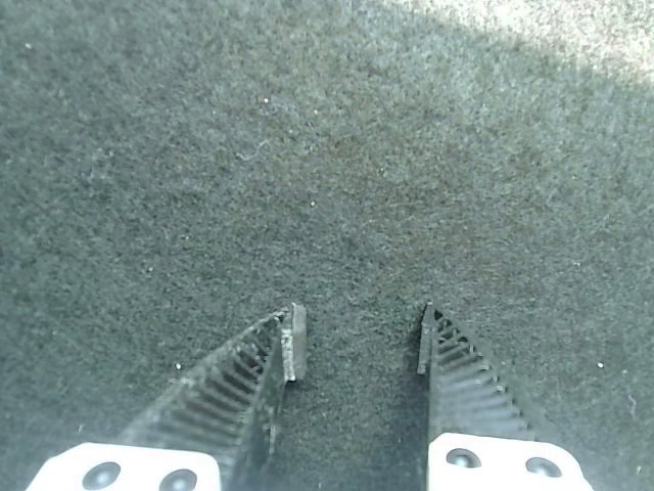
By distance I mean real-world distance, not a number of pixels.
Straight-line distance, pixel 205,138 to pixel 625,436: 16.3 cm.
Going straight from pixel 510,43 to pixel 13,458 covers 18.8 cm.
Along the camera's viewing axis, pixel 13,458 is 13.8 cm out.
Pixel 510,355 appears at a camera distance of 14.6 cm.
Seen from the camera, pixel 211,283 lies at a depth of 13.7 cm.
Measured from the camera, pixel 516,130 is 13.9 cm away.
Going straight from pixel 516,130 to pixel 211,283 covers 10.2 cm.
